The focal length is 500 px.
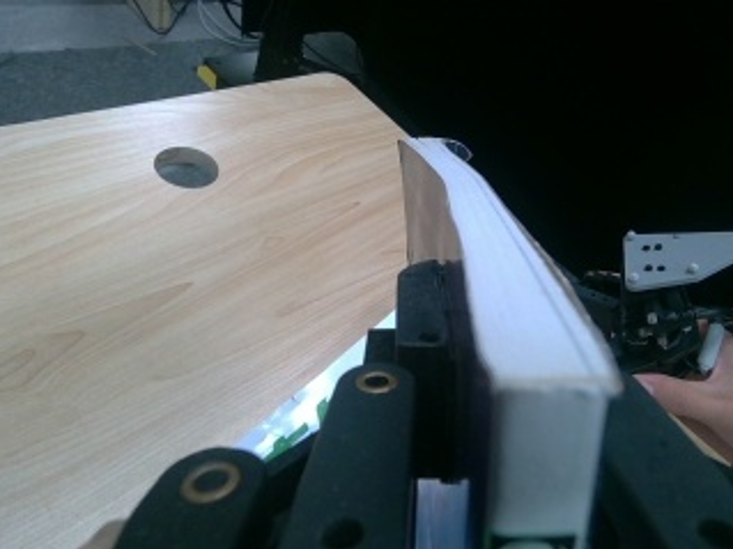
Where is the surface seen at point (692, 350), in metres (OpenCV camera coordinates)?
(0.200, 0.047, 0.288)

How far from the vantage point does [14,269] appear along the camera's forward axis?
328 millimetres

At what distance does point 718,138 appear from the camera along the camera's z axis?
87.2cm

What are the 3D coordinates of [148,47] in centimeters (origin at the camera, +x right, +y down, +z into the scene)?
(-63.5, -66.7, 151.5)

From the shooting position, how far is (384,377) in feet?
0.24

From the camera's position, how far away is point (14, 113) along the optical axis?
1196 millimetres

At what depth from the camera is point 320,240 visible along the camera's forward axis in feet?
1.40

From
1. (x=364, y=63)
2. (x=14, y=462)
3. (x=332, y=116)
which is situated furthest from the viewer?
(x=364, y=63)

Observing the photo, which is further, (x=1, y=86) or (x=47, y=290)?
(x=1, y=86)

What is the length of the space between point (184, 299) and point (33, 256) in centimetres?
9.5

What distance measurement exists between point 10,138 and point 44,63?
1.17 metres

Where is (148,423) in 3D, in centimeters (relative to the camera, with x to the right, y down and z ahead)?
(-12.4, 8.5, 29.5)

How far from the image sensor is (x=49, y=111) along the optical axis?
1237mm

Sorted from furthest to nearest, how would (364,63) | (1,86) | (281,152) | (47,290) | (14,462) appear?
(364,63) > (1,86) > (281,152) > (47,290) > (14,462)

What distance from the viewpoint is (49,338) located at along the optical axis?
0.31 metres

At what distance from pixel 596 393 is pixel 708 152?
3.552ft

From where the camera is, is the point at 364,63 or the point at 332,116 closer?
the point at 332,116

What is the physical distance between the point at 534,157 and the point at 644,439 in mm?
1267

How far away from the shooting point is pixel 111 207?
379mm

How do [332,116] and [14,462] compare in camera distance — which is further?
[332,116]

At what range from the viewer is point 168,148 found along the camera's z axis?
1.425 ft

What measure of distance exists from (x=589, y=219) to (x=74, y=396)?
3.658ft

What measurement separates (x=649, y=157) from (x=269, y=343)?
0.96 meters
